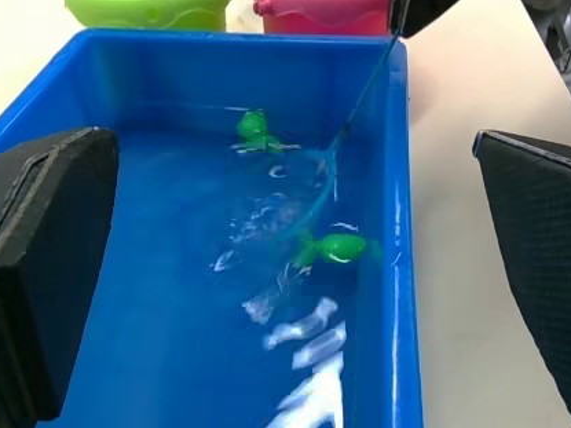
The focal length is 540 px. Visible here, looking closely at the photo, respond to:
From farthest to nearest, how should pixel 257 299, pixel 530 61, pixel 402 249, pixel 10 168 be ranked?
pixel 530 61
pixel 257 299
pixel 402 249
pixel 10 168

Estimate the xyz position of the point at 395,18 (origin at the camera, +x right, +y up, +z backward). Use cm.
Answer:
(5.6, 10.0, -27.2)

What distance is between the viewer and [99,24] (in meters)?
0.325

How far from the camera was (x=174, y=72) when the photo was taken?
1.046 ft

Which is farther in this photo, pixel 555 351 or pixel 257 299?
pixel 257 299

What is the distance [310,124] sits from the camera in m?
0.316

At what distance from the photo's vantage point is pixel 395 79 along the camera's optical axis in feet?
0.784

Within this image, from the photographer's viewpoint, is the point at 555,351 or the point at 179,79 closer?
the point at 555,351

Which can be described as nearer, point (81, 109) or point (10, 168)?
point (10, 168)

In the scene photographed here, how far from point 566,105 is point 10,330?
39.5 centimetres

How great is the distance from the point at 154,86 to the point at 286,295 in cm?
16.1

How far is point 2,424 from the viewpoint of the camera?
6.5cm

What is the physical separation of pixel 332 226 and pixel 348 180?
3.6cm

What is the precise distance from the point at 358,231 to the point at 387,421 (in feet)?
0.435

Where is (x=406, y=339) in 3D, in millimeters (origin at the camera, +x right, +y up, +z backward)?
(37, -38, -170)

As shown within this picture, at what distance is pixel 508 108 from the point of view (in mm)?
373

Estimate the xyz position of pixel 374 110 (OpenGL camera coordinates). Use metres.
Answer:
(0.046, 0.054, -0.280)

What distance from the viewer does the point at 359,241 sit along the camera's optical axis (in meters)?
0.265

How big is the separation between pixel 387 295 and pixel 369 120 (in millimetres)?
140

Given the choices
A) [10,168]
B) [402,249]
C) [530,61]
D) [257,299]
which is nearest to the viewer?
[10,168]

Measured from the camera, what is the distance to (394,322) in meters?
0.174

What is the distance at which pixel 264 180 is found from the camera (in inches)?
12.20

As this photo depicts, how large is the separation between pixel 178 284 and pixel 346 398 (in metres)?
0.094
